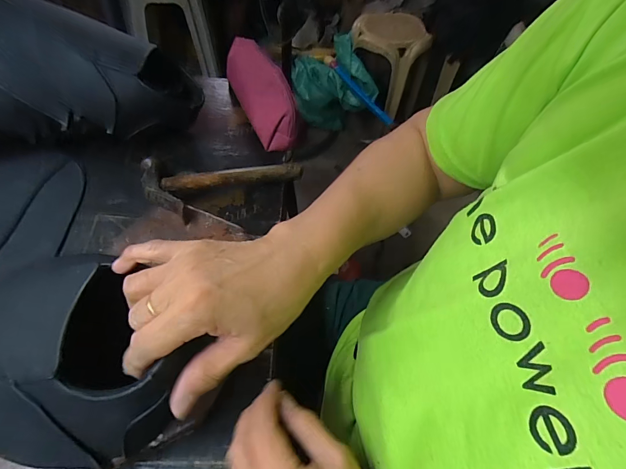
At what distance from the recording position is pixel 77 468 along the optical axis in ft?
0.839

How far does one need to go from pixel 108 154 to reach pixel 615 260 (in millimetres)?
516

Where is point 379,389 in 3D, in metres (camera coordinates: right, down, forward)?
(0.048, 0.111, 0.258)

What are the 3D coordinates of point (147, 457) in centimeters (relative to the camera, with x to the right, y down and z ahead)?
(-12.9, 17.4, 28.1)

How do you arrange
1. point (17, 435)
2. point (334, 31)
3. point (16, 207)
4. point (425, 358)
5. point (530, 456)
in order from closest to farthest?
point (530, 456), point (425, 358), point (17, 435), point (16, 207), point (334, 31)

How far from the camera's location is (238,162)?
0.489m

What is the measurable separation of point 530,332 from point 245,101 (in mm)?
475

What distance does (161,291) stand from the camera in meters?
0.228

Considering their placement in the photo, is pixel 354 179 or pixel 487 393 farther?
pixel 354 179

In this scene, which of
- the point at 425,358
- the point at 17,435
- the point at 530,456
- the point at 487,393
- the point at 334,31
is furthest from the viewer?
the point at 334,31

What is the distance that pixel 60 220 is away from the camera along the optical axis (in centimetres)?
40.9

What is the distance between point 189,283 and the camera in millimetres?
216

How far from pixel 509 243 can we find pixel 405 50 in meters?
1.343

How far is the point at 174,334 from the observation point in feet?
0.698

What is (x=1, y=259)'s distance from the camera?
0.370 metres

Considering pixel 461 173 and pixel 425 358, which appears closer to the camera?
pixel 425 358

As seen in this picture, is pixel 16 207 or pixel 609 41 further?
pixel 16 207

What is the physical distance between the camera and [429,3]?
1.553 metres

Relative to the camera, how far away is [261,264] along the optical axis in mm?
236

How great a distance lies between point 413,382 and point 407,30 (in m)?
1.499

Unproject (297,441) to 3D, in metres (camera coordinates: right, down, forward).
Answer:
(-0.011, 0.142, 0.248)

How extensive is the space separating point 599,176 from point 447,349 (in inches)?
4.68

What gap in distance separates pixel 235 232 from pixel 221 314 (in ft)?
0.611
